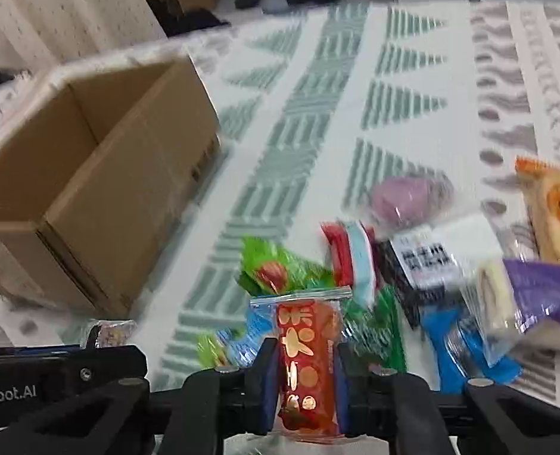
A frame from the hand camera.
**Estimate the real-world distance between the spot at pixel (170, 103) and the spot at pixel (316, 329).**
around 23.4 cm

**The spot at pixel (290, 334) is how far from the camera?**
around 13.5 cm

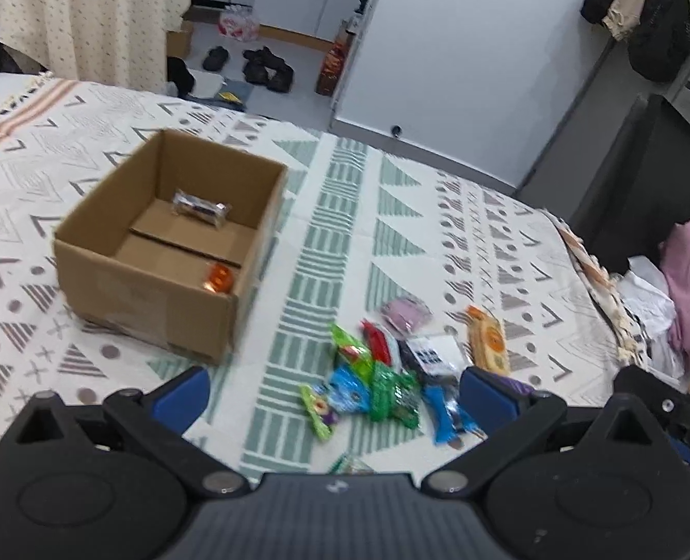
**Estimate the real-world distance between the spot at pixel (478, 186) and the spot at pixel (586, 346).**
around 34.1 cm

**The spot at pixel (479, 415) is how far from the camera?**
around 12.0 cm

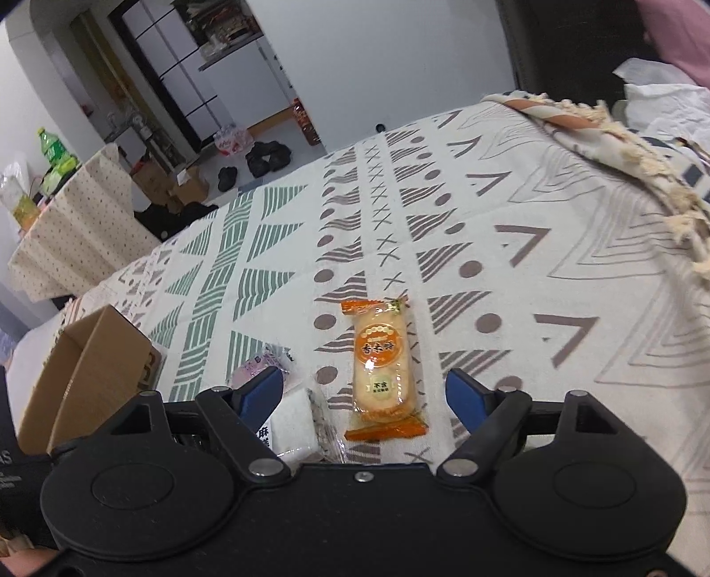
**Estimate the real-world distance between the spot at pixel (258, 320) and the spot at pixel (436, 275).**
around 16.6 cm

**The spot at pixel (436, 275) is how far from the camera?**
around 24.7 cm

